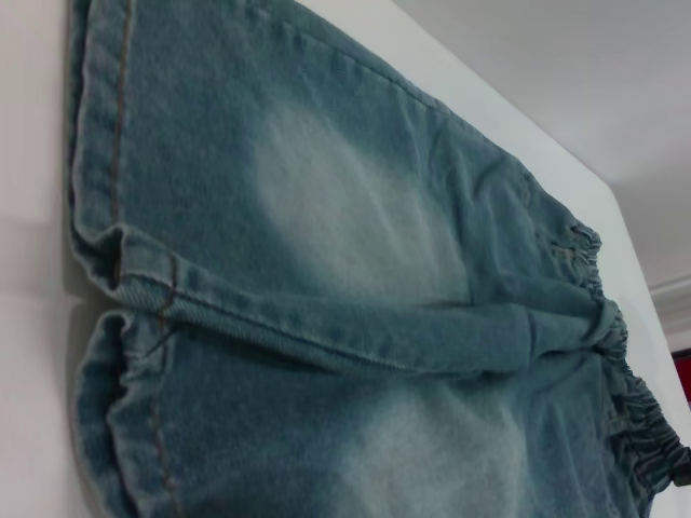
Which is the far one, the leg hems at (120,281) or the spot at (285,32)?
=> The spot at (285,32) is the farther one.
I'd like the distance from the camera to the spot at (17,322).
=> Around 16.8 cm.
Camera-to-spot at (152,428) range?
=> Around 17.8 cm.
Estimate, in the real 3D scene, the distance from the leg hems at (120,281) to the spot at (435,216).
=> Around 23.3 cm, point to point.
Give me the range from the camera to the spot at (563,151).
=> Somewhere near 69.2 cm.
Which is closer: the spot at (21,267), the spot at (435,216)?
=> The spot at (21,267) is nearer the lens.
